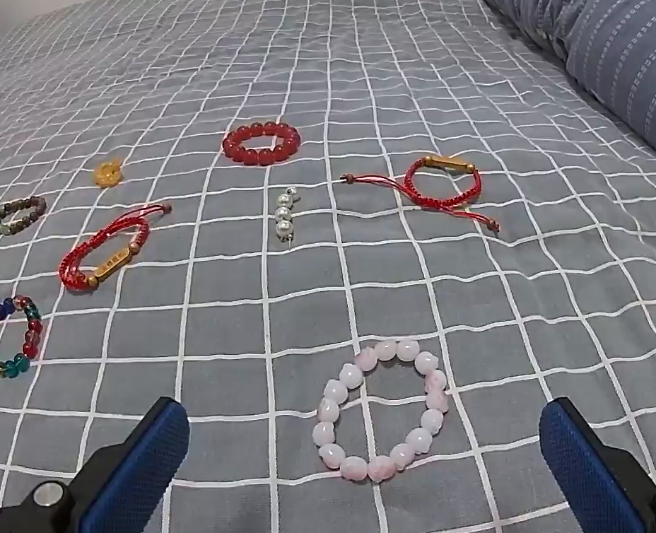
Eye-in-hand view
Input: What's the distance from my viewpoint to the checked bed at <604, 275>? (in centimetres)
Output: 25.4
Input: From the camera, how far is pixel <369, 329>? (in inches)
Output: 9.4
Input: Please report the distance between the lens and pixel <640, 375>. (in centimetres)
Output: 19.9
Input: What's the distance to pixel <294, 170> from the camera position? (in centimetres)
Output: 35.0
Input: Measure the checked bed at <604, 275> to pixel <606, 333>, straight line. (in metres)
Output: 0.050
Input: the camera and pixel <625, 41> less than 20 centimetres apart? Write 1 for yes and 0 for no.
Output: 0
